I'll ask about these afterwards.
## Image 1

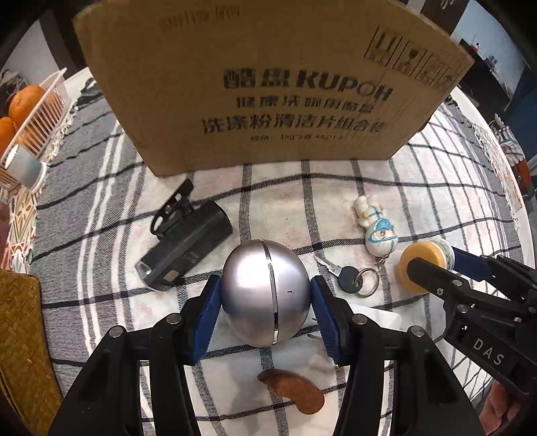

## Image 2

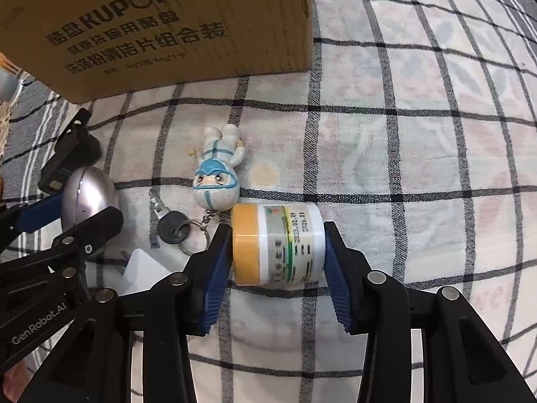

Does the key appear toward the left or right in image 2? left
